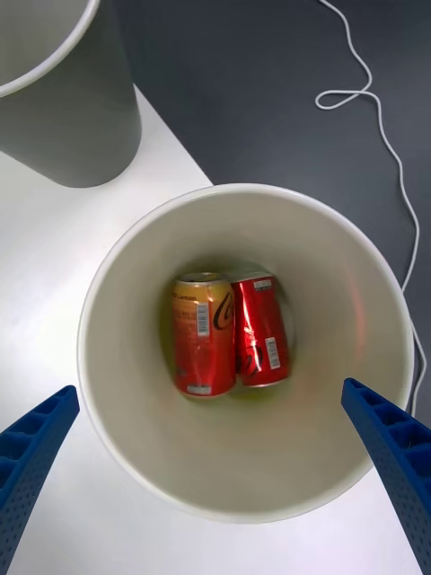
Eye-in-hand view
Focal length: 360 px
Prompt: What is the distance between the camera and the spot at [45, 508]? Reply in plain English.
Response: 42.9 cm.

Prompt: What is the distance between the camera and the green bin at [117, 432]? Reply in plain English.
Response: 22.6 cm.

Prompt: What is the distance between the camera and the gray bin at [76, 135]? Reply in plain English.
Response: 32.0 cm.

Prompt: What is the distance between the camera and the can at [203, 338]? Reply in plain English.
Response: 33.6 cm.

